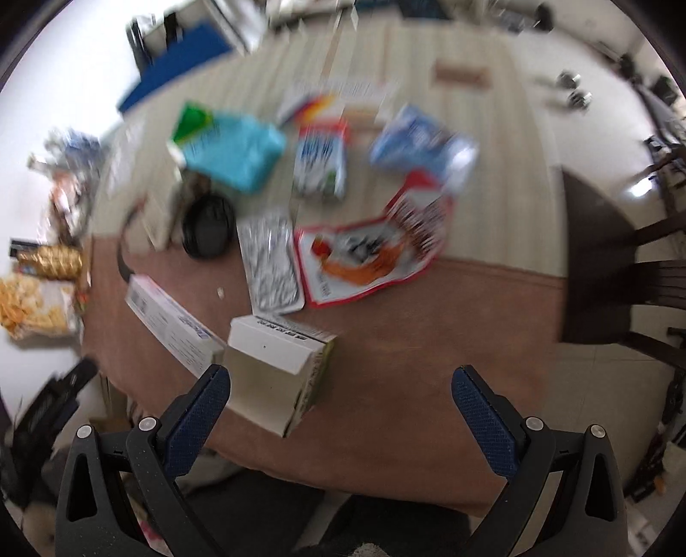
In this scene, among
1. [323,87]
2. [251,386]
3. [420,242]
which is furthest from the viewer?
[323,87]

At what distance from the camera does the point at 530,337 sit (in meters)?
0.21

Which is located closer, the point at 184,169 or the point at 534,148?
the point at 534,148

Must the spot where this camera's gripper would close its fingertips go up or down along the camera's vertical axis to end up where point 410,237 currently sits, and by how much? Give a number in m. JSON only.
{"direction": "up", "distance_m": 0.084}

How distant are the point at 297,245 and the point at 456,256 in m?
0.15

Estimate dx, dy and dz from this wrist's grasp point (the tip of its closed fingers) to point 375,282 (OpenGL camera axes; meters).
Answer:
(0.031, 0.044, -0.111)

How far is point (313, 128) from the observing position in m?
0.24

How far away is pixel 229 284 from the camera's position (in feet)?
0.96

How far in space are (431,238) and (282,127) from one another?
0.23 metres

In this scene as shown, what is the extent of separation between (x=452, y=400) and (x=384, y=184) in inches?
8.86

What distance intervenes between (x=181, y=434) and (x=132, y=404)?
902mm

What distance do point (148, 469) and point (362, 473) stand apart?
262mm

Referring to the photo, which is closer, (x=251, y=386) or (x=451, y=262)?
(x=251, y=386)

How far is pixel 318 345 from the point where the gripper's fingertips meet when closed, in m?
0.08

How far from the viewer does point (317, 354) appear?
194 mm

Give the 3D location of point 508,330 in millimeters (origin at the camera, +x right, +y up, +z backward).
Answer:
(160, -38, -214)

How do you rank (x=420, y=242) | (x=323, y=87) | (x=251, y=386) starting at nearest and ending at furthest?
(x=251, y=386) → (x=420, y=242) → (x=323, y=87)

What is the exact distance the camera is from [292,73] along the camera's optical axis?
28.9 centimetres

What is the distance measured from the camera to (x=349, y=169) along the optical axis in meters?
0.26

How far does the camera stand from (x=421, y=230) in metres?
0.23

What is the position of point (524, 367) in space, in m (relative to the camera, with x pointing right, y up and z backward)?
(0.182, -0.076, -0.207)

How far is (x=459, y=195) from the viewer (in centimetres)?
23.1

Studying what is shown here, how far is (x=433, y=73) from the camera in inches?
9.38

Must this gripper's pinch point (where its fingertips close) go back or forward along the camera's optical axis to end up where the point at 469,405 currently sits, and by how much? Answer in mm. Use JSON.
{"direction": "back", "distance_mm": 39}

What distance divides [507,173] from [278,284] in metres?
0.27

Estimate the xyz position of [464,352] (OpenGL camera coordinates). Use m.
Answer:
(0.116, -0.059, -0.225)

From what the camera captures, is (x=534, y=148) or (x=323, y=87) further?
(x=323, y=87)
